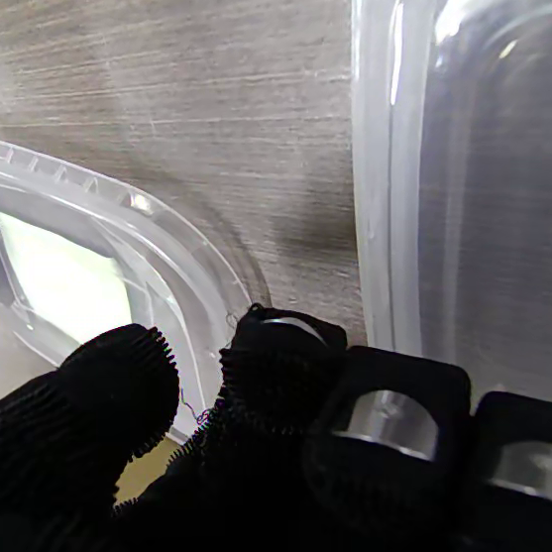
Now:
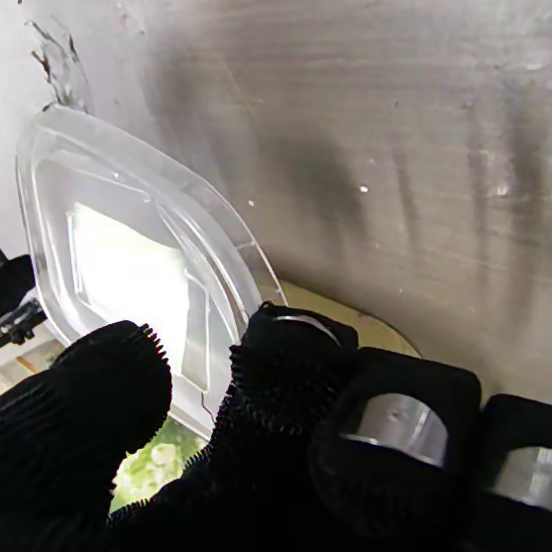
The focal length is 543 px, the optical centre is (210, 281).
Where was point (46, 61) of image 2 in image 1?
out of view
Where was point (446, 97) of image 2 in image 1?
[266, 288]
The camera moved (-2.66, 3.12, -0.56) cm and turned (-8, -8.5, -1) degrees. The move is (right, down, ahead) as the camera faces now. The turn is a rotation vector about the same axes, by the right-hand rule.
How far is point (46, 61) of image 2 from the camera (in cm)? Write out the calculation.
In image 1: out of view, so can't triangulate
Depth by eye ≈ 30.9 cm
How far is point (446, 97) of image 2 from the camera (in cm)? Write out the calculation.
In image 1: (266, 288)
Lens distortion: small
With the camera's turn undone = (266, 288) rotated by (8, 8.5, 1) degrees = (351, 213)
Shift in y = 213 − 97 = 116 px
Pixels from centre = 213 − 281 = -68 px
Depth = (focal length × move down − pixels from centre × move ahead) ÷ shift = (543 × 3.12 − (-68) × (-0.56)) ÷ 116 = (1694.16 − 38.08) ÷ 116 = 1656.08 ÷ 116 = 14.3 cm
